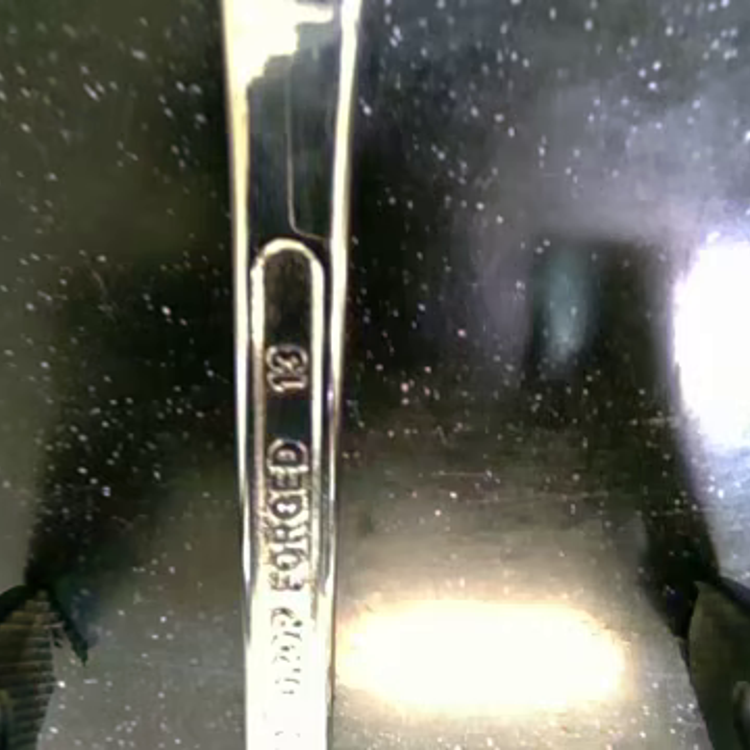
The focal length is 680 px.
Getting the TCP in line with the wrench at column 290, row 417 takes 0.7 cm left and 3.5 cm up.
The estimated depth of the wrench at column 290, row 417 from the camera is 8.0 cm.
